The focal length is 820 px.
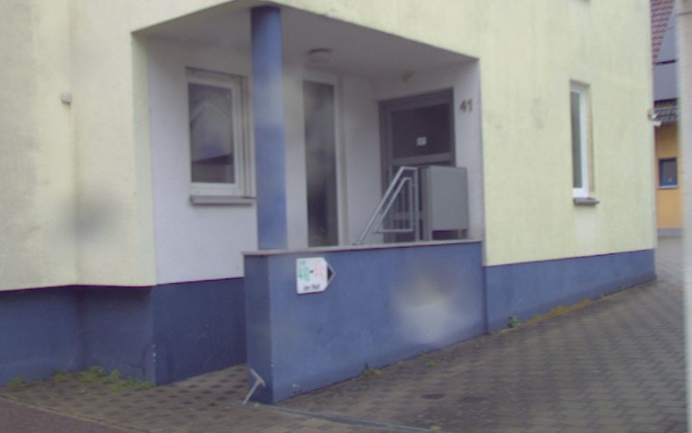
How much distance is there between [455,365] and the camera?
8.23 m

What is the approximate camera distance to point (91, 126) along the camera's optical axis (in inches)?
302

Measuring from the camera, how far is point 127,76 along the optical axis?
735 centimetres

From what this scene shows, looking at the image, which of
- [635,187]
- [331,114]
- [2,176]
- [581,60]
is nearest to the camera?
[2,176]

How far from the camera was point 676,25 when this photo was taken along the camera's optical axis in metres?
4.29

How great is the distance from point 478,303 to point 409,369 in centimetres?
152

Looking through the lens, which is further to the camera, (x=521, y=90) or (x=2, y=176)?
(x=521, y=90)

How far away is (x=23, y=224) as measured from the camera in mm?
7489

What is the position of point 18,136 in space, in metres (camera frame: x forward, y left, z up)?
(7.48, 3.03, 0.72)

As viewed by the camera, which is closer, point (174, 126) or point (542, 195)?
point (174, 126)

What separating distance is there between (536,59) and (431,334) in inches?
156

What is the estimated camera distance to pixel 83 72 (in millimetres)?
7797

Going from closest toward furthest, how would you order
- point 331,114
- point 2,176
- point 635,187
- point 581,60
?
1. point 2,176
2. point 331,114
3. point 581,60
4. point 635,187

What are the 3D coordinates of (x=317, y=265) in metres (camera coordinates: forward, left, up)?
(6.98, 0.25, -0.40)

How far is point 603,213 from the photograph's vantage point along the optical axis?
11851 millimetres

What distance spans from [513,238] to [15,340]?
219 inches

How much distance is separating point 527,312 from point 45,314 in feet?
17.8

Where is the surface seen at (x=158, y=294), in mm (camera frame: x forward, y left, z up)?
(7437, 1719, -694)

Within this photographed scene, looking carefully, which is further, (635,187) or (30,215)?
(635,187)

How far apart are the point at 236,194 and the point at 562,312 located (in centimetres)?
462

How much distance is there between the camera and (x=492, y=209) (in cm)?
931

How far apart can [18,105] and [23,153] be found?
0.43m

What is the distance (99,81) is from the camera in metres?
7.57
